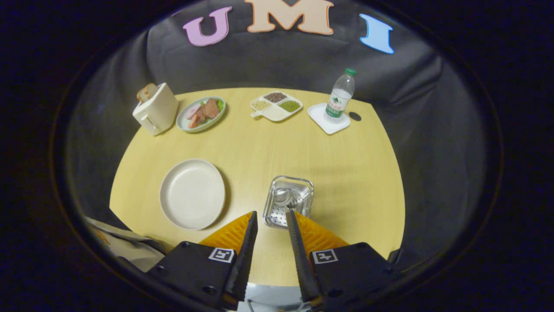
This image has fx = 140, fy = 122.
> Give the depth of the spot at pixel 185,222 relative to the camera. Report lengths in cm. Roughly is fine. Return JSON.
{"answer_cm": 28}
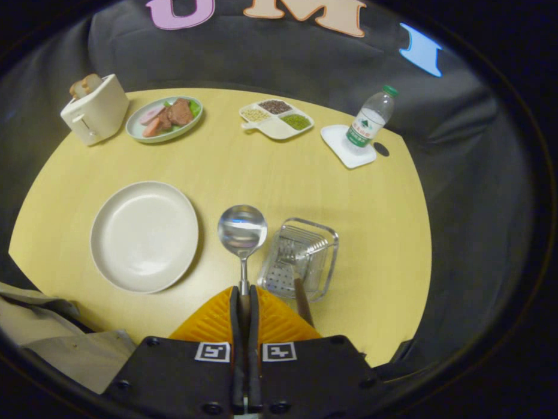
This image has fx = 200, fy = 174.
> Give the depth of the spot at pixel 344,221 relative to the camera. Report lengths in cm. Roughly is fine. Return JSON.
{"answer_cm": 37}
